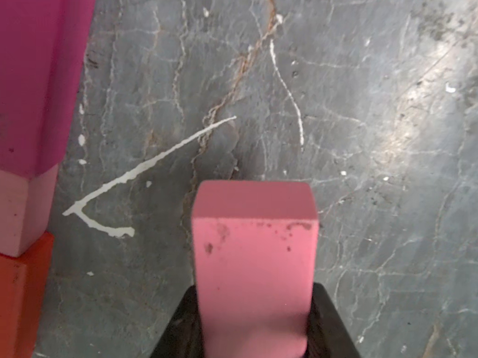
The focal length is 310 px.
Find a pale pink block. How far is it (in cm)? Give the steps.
Position in the image: (255, 221)
Edges: (196, 286), (312, 288)
Apparent size = √((312 - 196)² + (288 - 286)²) = 116 px
True size ≈ 2.7 cm
Distance from the camera = focal length × true size / apparent size = 310 × 2.7 / 116 = 7.2 cm
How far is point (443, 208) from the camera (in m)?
0.108
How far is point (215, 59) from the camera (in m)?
0.093
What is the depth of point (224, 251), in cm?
6.9
